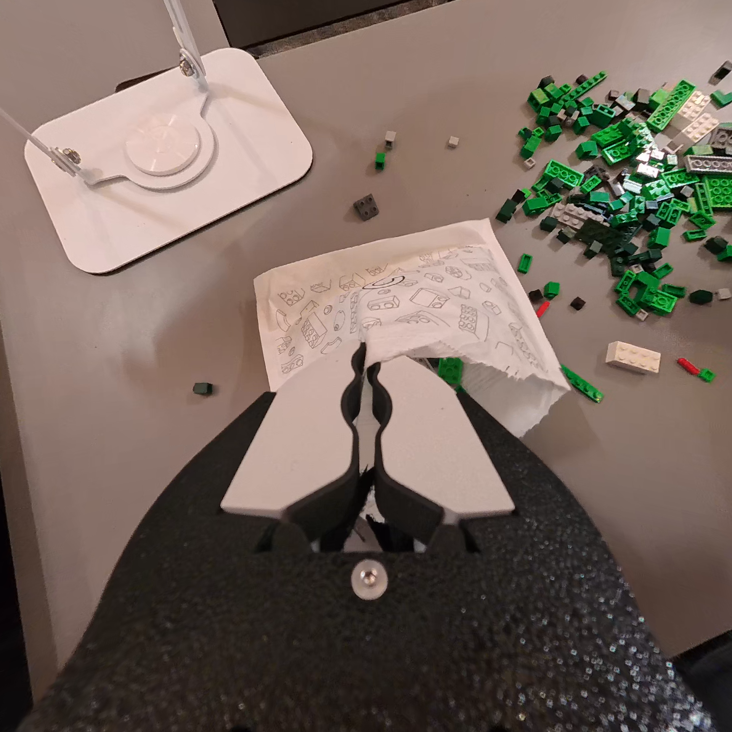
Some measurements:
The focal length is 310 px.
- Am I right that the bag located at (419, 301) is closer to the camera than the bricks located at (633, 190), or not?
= yes
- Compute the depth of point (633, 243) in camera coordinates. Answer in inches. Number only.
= 10.0
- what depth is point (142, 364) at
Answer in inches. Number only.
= 9.5
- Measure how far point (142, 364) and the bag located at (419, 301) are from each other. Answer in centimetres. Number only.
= 22.3
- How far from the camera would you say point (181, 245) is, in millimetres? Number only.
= 263
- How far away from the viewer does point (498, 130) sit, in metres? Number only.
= 0.285
